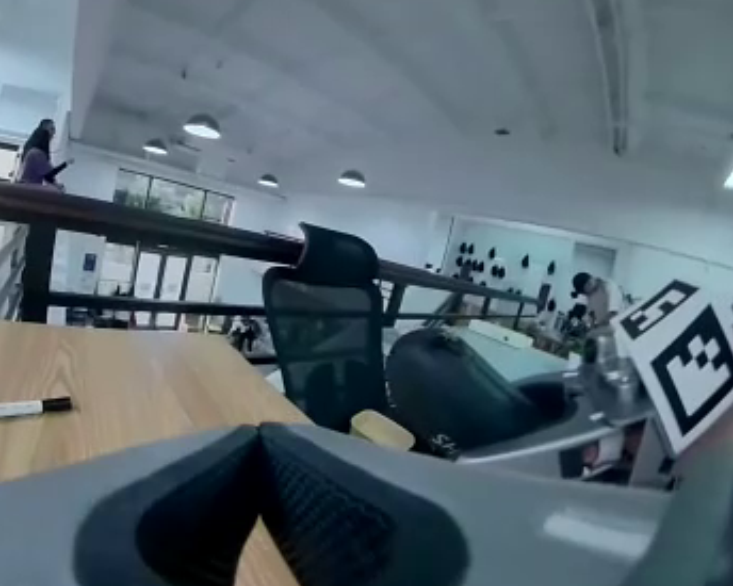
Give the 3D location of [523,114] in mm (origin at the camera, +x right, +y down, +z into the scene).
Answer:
(2295, -2373, 4139)

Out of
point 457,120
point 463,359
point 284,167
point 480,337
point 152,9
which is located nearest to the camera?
point 463,359

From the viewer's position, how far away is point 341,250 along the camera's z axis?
0.968 metres

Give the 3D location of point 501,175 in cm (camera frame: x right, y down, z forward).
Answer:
(250.4, -202.9, 569.5)

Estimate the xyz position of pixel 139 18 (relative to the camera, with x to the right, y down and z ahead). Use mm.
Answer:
(-2403, -3302, 2326)

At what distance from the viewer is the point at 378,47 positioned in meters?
3.237

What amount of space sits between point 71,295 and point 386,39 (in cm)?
394.0

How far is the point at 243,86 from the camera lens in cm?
394.7

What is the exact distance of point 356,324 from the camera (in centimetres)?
104.2

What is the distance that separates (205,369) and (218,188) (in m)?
6.396

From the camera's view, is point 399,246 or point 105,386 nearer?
point 105,386

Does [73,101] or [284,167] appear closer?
[73,101]

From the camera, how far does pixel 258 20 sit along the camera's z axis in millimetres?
2737

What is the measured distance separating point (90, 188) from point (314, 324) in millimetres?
6344

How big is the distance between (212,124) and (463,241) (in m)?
5.059

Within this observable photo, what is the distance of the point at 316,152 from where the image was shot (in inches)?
238.17

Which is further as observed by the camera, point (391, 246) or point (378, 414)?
point (391, 246)

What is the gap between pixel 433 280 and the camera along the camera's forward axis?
180.7 cm

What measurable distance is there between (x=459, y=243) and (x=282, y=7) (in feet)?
16.794

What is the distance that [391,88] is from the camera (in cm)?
403.1

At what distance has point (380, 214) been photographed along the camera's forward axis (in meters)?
6.458

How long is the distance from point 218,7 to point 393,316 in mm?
3695

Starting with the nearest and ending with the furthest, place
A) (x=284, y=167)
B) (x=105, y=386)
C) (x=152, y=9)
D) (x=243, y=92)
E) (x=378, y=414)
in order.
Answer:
(x=105, y=386) < (x=378, y=414) < (x=152, y=9) < (x=243, y=92) < (x=284, y=167)
